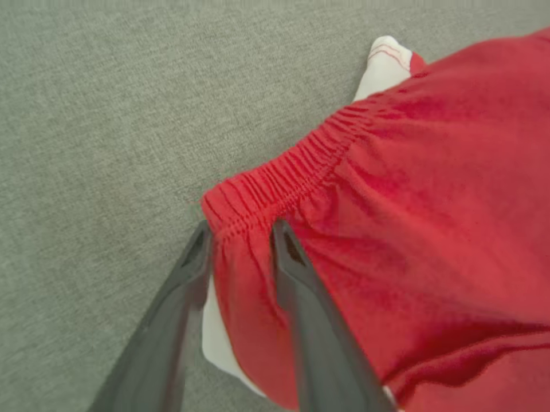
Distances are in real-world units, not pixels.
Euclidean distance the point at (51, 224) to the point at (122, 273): 0.030 m
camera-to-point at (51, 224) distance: 0.087 m
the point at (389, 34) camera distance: 0.162 m
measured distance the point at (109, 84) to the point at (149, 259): 0.072 m
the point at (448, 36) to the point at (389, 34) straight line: 0.048 m
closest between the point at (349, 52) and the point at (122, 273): the point at (122, 273)
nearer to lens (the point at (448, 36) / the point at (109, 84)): the point at (109, 84)
